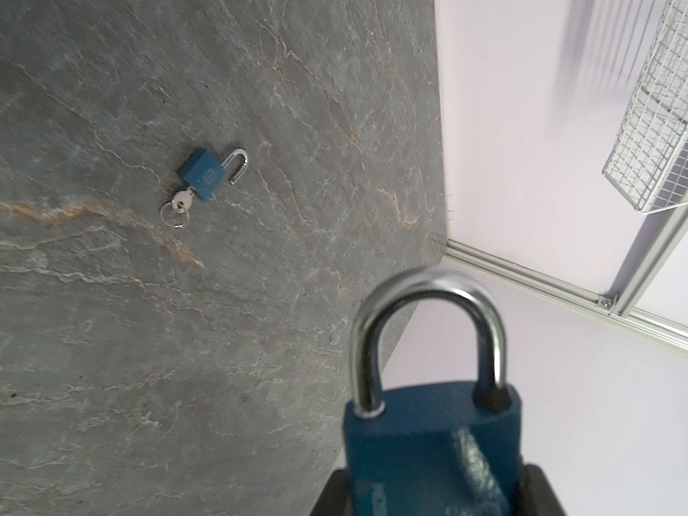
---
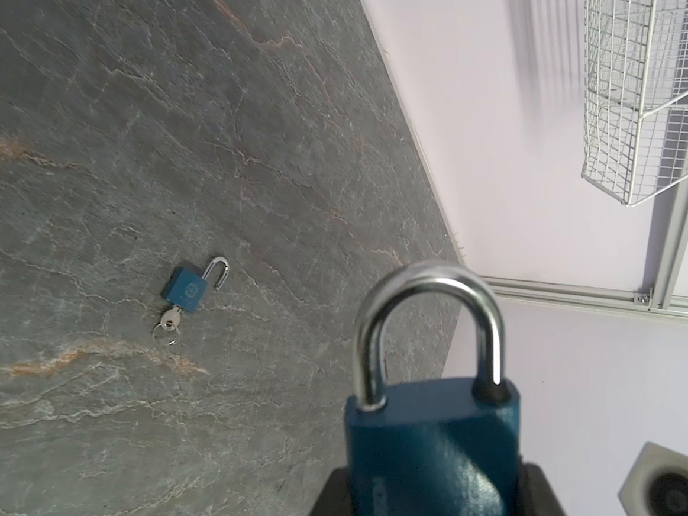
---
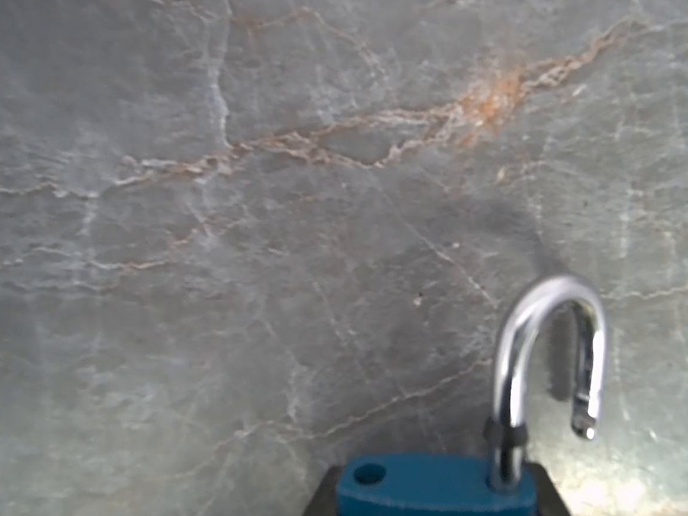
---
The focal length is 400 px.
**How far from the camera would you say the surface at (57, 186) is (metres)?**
0.109

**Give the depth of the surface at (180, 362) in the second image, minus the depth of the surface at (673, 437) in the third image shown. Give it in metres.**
0.252

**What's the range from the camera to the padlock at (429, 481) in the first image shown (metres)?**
0.078

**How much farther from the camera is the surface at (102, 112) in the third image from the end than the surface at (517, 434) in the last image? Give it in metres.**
0.178

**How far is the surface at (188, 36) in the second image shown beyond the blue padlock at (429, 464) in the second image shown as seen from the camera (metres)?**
0.246

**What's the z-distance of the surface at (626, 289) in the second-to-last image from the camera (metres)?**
0.721

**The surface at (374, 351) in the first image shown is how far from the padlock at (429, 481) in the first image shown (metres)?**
0.027

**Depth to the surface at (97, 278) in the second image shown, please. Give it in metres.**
0.289

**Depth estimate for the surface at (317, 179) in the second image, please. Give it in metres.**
0.443

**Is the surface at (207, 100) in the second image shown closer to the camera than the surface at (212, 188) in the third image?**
no

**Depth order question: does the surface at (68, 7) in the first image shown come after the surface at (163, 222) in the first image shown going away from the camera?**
no

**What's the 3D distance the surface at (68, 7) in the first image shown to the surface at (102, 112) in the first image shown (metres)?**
0.046

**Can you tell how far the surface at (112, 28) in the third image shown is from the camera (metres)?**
0.104

